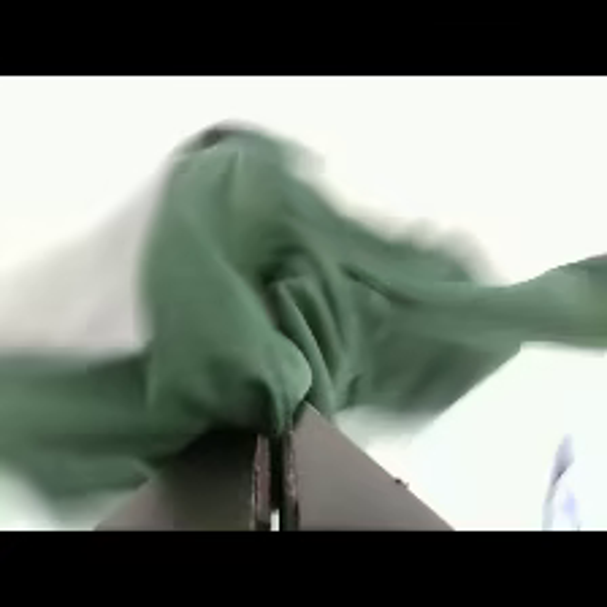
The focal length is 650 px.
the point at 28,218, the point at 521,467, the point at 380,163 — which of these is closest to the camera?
the point at 28,218

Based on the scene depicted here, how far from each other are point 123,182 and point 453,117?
11.68 inches

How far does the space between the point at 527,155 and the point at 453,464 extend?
291 millimetres

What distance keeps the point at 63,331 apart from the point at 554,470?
633mm

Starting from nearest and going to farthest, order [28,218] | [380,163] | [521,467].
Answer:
[28,218] → [380,163] → [521,467]

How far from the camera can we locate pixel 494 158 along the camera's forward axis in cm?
55.8

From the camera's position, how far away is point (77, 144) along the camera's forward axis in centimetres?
30.4

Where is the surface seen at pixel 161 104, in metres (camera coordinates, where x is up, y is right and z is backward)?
(0.105, -0.061, -0.324)

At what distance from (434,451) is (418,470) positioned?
27 mm

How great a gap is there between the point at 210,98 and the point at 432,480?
0.387 meters

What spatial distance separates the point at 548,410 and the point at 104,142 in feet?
1.979

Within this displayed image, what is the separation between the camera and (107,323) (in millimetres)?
331

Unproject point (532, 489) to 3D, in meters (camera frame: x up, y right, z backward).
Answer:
(-0.194, 0.275, -0.719)

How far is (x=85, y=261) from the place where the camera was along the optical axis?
321 millimetres

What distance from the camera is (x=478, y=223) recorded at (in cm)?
55.7

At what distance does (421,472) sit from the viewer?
1.840 feet

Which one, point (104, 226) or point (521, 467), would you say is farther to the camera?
point (521, 467)

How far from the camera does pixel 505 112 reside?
1.843 ft

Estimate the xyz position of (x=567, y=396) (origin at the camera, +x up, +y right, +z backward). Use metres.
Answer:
(-0.098, 0.336, -0.769)

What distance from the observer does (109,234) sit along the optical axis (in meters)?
0.327

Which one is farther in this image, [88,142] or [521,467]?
[521,467]

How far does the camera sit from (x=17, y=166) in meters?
0.288

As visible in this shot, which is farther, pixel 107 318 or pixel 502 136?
pixel 502 136
